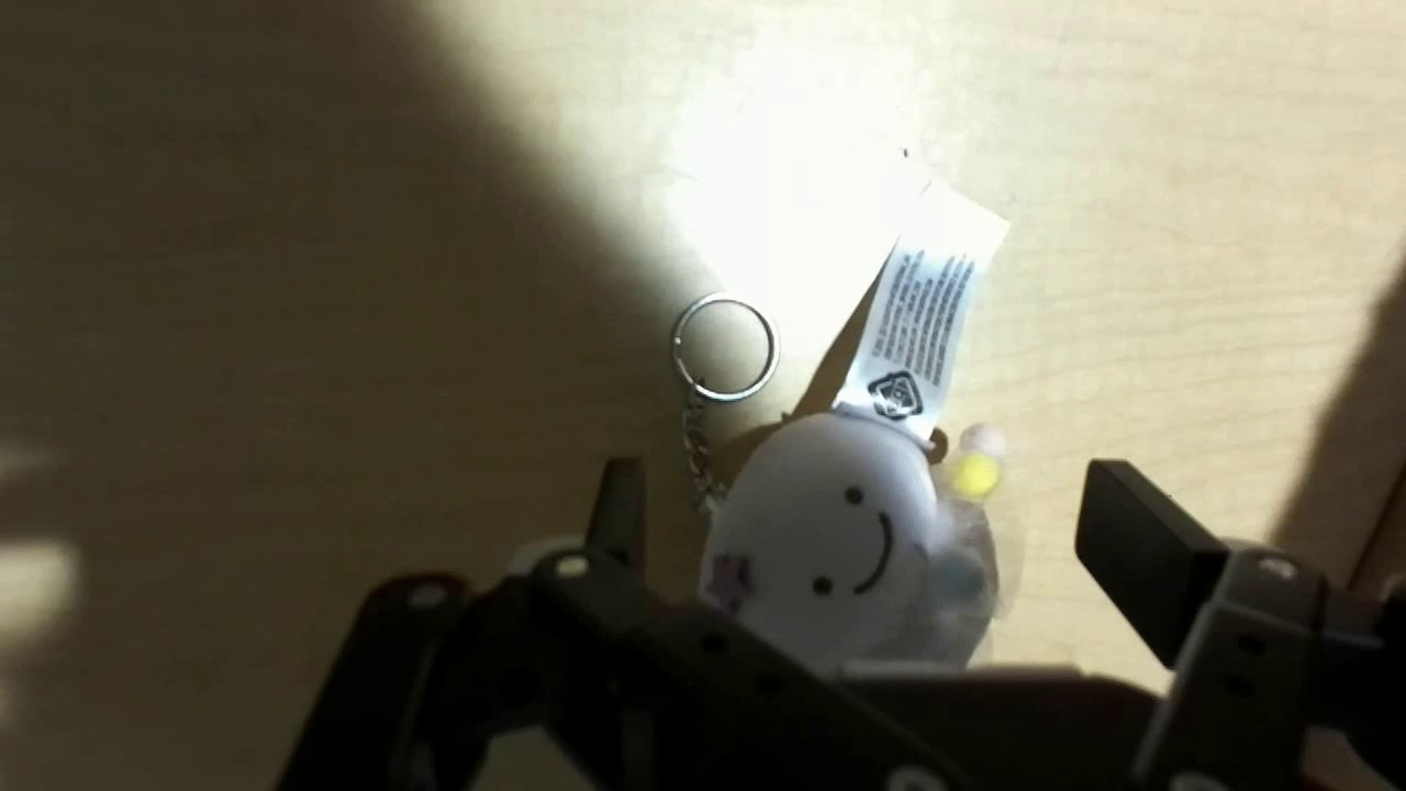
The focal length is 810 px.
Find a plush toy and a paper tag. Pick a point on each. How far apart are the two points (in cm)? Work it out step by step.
Plush toy: pixel (851, 556), depth ≈ 16.2 cm
Paper tag: pixel (953, 232), depth ≈ 21.8 cm
Offset in the image plane ≈ 8.5 cm
Depth offset = 21.8 - 16.2 = 5.6 cm
Distance = √(offset in the image plane² + depth offset²) = √(8.5² + 5.6²) = 10.2 cm
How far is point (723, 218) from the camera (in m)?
0.208
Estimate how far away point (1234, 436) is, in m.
0.237
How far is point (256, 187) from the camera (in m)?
0.189
